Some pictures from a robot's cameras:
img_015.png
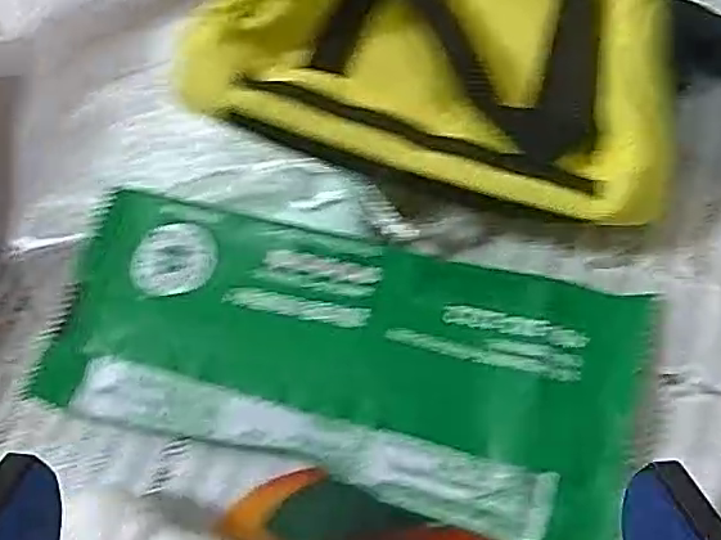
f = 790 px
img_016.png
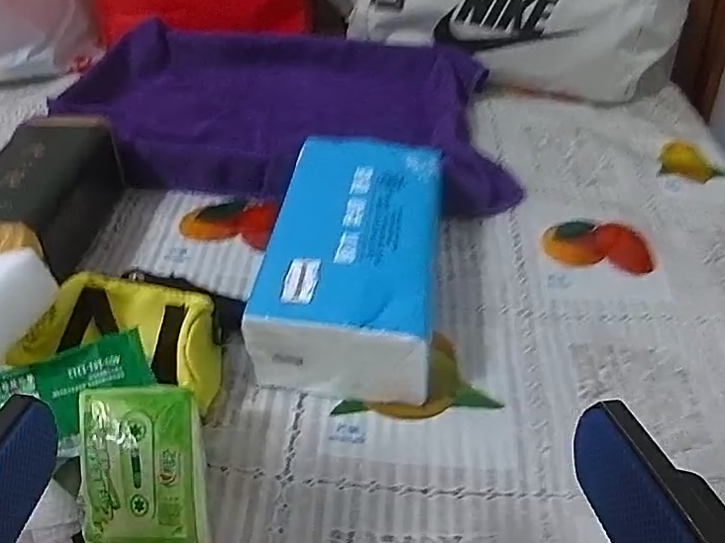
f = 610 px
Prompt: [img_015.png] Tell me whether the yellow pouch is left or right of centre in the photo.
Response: Right

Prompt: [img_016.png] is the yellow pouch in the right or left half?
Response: Left

